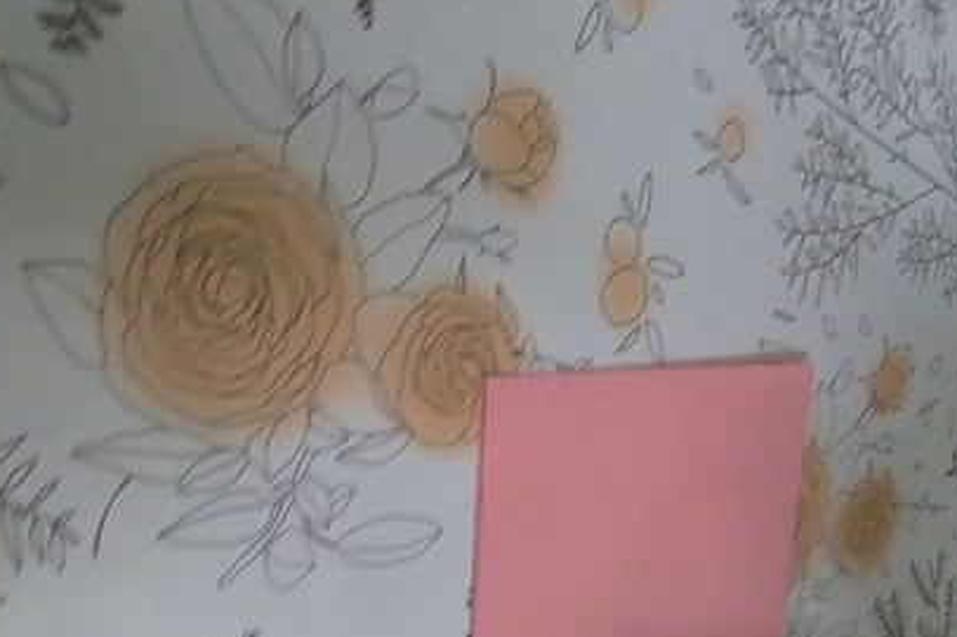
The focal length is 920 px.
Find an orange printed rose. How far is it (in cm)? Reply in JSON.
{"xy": [446, 352], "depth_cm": 15.4}
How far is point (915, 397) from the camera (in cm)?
24.5
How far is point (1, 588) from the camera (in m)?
0.12
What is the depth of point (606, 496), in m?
0.18
